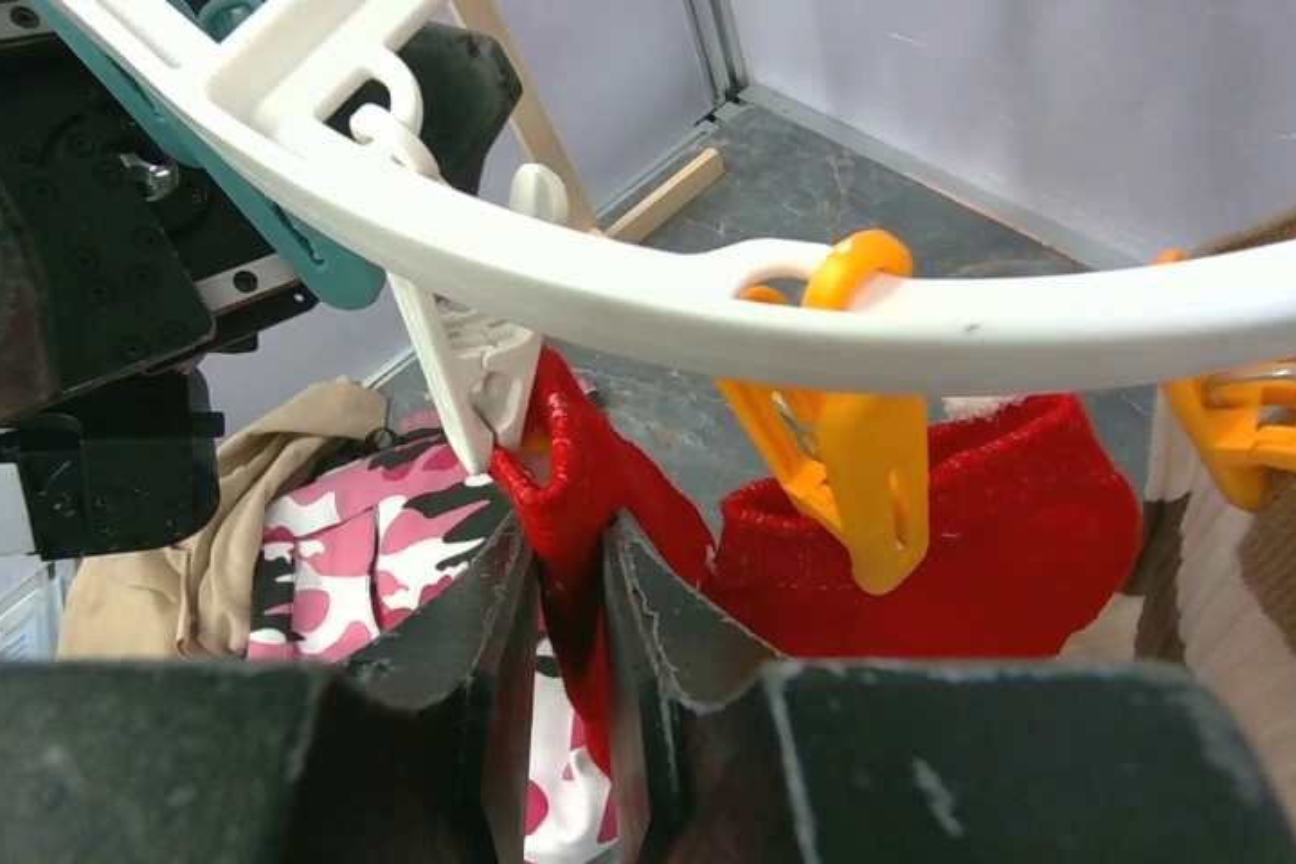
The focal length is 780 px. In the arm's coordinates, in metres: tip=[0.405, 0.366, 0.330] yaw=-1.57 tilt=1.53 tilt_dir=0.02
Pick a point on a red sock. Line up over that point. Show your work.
Red sock: at (605, 476)
Spot straight below the gripper: (569, 522)
Offset right in the picture ≈ 0.012 m
Offset up in the picture ≈ -0.002 m
Picture right, in the arm's axes = (cos(yaw), sin(yaw)) = (cos(-1.57), sin(-1.57)) = (0.001, -1.000)
Picture up, in the arm's axes = (-sin(yaw), cos(yaw)) = (1.000, 0.001)
Move = offset right × picture right + offset up × picture up = 0.012 × (0.001, -1.000) + (-0.002) × (1.000, 0.001) = (-0.002, -0.012) m
New position = tip + move = (0.405, 0.366) + (-0.002, -0.012) = (0.403, 0.354) m
Length of the move = √((-0.002)² + (-0.012)²) = 0.012 m
Lined up before the move (within 0.02 m)? 0.012 < 0.02, so yes
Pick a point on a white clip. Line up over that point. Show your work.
White clip: at (477, 351)
Spot straight below the gripper: (569, 522)
Offset right in the picture ≈ -0.002 m
Offset up in the picture ≈ 0.012 m
Picture right, in the arm's axes = (cos(yaw), sin(yaw)) = (cos(-1.57), sin(-1.57)) = (0.001, -1.000)
Picture up, in the arm's axes = (-sin(yaw), cos(yaw)) = (1.000, 0.001)
Move = offset right × picture right + offset up × picture up = -0.002 × (0.001, -1.000) + 0.012 × (1.000, 0.001) = (0.012, 0.002) m
New position = tip + move = (0.405, 0.366) + (0.012, 0.002) = (0.417, 0.368) m
Length of the move = √(0.012² + 0.002²) = 0.012 m
Lined up before the move (within 0.02 m)? 0.012 < 0.02, so yes
